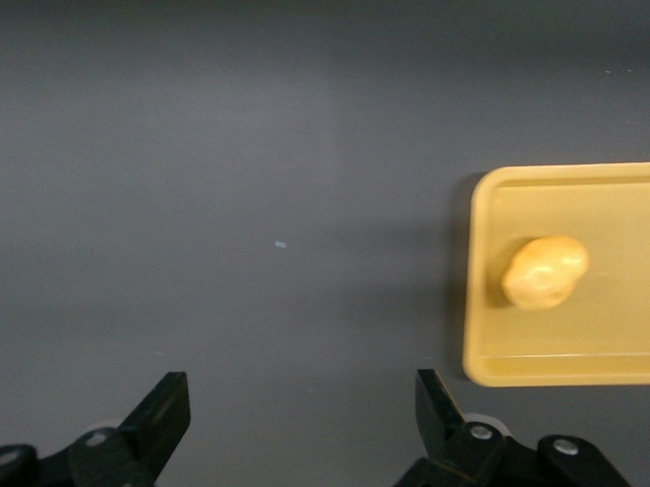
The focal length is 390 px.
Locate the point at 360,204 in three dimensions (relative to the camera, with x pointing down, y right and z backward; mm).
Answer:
(-51, 37, -462)

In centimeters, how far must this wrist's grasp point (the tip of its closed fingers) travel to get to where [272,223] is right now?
32.3

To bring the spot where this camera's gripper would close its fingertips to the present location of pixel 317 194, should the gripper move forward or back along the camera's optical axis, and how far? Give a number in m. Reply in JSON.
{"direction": "forward", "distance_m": 0.296}

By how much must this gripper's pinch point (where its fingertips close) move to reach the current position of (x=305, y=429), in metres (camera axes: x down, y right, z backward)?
(0.186, -0.021, -0.370)

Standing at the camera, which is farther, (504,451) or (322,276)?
(322,276)

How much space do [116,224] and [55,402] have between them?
27.4 centimetres

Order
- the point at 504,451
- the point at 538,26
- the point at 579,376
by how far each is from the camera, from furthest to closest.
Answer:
the point at 579,376 → the point at 538,26 → the point at 504,451

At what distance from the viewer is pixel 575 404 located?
0.515 meters

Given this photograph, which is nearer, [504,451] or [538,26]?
[504,451]

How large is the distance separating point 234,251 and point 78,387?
0.295 m

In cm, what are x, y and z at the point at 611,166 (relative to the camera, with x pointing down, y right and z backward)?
(-8.7, 30.6, -42.0)

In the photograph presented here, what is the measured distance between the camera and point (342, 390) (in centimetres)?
51.9

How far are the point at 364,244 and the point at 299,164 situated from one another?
0.395 feet

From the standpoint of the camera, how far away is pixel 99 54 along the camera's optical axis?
0.430 meters

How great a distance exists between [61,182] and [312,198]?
0.299 metres

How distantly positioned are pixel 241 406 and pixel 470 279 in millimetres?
342

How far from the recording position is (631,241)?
0.460 m

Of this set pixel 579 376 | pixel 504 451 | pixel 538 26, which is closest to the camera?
pixel 504 451

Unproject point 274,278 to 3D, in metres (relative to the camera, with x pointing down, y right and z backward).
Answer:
(0.038, -0.066, -0.485)

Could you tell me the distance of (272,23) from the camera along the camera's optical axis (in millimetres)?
419

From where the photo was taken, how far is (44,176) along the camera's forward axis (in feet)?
1.519

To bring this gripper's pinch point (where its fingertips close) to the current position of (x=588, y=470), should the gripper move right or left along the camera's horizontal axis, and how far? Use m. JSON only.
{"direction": "right", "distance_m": 0.070}

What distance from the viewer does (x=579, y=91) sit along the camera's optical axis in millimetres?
426

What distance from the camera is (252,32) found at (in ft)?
1.383

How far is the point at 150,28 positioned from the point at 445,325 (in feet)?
1.583

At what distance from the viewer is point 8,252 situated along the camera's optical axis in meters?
0.486

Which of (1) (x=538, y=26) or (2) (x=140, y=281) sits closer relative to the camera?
(1) (x=538, y=26)
